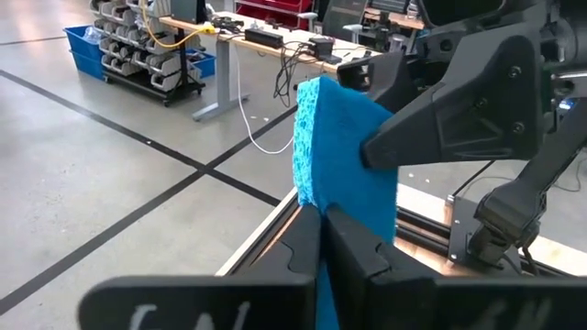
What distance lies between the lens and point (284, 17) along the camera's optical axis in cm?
433.0

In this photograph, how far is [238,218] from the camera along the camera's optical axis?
5.740 feet

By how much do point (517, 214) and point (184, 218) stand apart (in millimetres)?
1600

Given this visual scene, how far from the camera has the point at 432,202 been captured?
0.700 meters

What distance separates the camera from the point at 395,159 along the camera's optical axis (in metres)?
0.123

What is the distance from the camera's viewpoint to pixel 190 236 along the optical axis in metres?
1.601

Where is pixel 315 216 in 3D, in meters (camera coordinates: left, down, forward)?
(-0.006, 0.015, 0.092)

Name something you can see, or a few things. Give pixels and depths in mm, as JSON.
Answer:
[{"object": "sponge", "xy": [315, 198], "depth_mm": 100}]

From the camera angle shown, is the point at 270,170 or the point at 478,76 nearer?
the point at 478,76

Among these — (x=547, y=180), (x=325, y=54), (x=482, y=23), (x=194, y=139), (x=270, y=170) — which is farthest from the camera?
(x=194, y=139)

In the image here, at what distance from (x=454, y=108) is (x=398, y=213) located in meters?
0.545

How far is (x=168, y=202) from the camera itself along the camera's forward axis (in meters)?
1.791

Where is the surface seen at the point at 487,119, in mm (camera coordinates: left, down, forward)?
(-89, -23, 137)

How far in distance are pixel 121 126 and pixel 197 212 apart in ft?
4.041

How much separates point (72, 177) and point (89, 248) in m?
0.659

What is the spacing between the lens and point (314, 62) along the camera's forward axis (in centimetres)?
181.6

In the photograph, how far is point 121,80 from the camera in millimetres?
2919

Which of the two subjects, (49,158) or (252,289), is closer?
(252,289)
